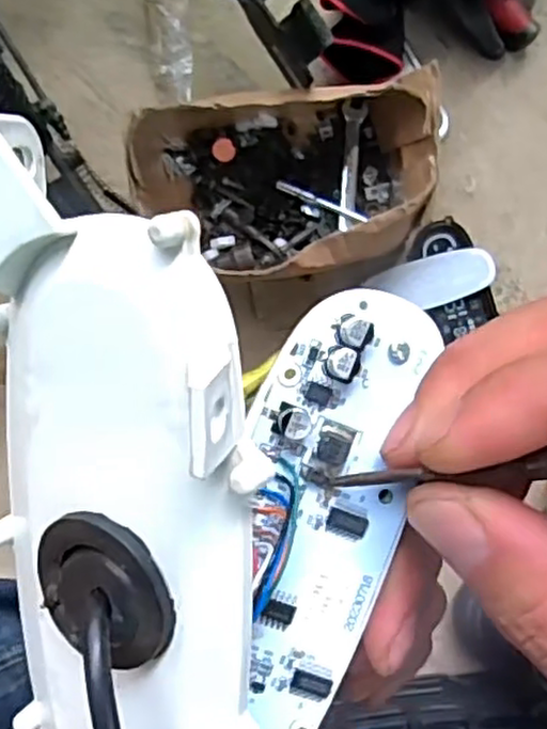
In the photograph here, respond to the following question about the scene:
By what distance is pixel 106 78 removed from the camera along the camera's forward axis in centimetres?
63.0

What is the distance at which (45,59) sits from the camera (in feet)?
2.049

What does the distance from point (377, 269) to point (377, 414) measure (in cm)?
47.3

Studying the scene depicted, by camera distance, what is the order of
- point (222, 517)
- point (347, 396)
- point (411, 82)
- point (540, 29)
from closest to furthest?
1. point (222, 517)
2. point (347, 396)
3. point (411, 82)
4. point (540, 29)

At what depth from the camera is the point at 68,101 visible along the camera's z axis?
629 millimetres

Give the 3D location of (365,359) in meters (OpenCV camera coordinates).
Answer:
(0.020, -0.001, 0.159)

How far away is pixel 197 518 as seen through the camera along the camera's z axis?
0.124 m

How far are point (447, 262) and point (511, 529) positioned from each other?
0.504 meters

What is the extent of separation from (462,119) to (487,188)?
63 mm

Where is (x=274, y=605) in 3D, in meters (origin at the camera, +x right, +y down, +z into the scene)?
(0.000, 0.051, 0.158)

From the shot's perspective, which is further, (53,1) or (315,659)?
(53,1)

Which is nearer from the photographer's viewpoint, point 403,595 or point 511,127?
point 403,595

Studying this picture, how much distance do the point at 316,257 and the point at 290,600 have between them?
1.345 ft

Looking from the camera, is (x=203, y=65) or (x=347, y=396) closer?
(x=347, y=396)

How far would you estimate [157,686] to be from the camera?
137 millimetres

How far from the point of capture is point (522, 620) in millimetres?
134

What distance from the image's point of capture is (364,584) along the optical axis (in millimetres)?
161

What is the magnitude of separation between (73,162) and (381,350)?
446 millimetres

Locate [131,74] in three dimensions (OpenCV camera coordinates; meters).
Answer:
(-0.119, -0.246, 0.631)

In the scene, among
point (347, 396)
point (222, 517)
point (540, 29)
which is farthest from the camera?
point (540, 29)

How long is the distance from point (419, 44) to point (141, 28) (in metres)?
0.235

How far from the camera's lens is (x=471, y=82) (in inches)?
24.56

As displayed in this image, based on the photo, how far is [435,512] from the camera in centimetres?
13.8
